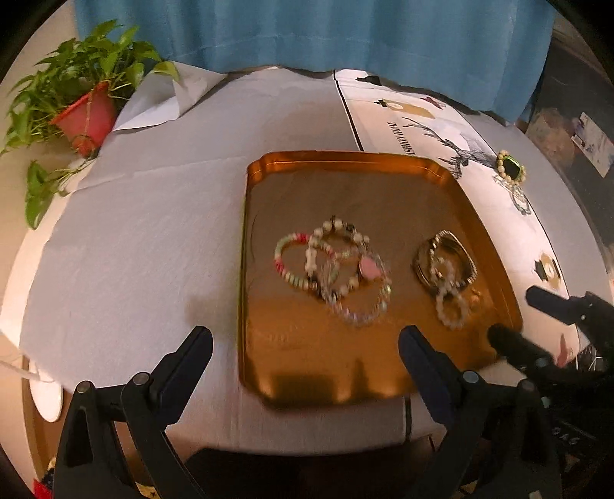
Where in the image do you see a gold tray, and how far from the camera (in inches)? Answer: column 345, row 161, 10.3 in
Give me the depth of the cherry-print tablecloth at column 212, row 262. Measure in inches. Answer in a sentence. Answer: I can't spot any cherry-print tablecloth.
